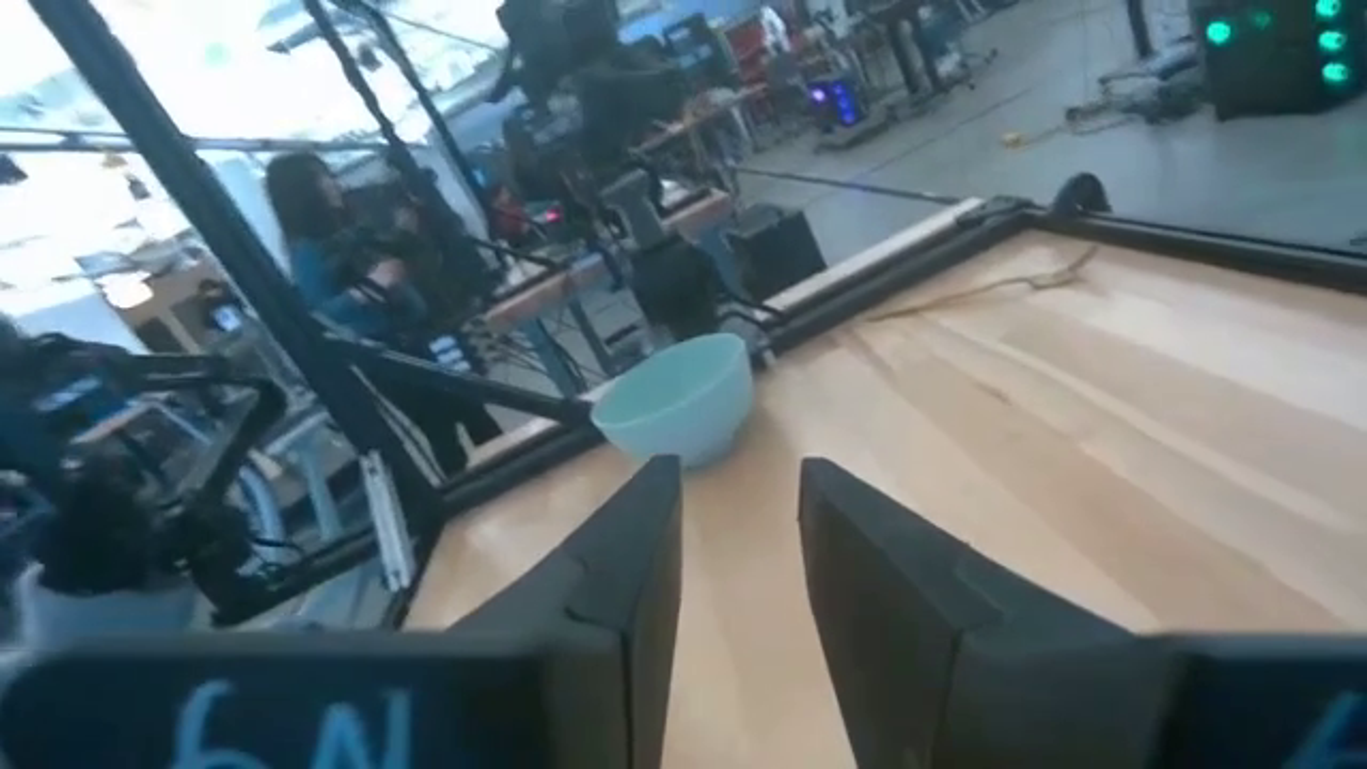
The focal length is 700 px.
(1) i wonder if the bowl located at <648, 428> is wider than 2in
(Y/N)
Solution: Y
(2) What depth would a depth sensor at the camera report for the bowl located at <648, 428>? Reply in plain English.
Solution: The bowl located at <648, 428> sits about 22.2in away.
